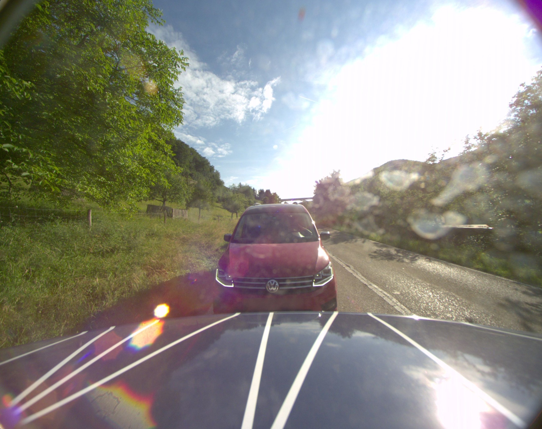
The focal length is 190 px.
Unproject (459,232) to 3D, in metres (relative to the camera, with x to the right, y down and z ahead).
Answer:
(8.98, 0.77, 9.10)

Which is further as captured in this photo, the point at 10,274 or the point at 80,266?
the point at 80,266

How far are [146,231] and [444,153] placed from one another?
42.1 ft

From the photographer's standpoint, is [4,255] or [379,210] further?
[379,210]

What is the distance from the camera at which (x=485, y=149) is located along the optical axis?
7.54 meters

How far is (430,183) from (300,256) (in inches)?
770

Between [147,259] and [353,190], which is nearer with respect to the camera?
[147,259]

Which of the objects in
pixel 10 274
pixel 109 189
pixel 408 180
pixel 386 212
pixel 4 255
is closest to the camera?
pixel 10 274

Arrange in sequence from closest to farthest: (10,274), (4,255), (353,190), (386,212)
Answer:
1. (10,274)
2. (4,255)
3. (386,212)
4. (353,190)

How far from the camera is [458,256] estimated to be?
241 inches

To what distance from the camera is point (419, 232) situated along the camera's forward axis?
10.9 meters

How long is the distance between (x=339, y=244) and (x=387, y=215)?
7451 millimetres

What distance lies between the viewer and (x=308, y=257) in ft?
9.22

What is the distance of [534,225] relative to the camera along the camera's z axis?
19.5 ft

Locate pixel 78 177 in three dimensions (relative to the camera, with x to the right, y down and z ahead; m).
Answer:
(-6.39, -1.30, 6.28)

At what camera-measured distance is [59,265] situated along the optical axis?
4.26 metres

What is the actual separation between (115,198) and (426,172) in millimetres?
20810

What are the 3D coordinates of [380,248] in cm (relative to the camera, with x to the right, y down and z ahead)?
(483, 142, 850)

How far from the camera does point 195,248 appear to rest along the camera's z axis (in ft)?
27.3

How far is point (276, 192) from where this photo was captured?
6770 cm

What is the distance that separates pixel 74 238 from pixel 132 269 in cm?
267

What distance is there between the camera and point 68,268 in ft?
13.9

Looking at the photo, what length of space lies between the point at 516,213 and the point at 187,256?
33.2ft
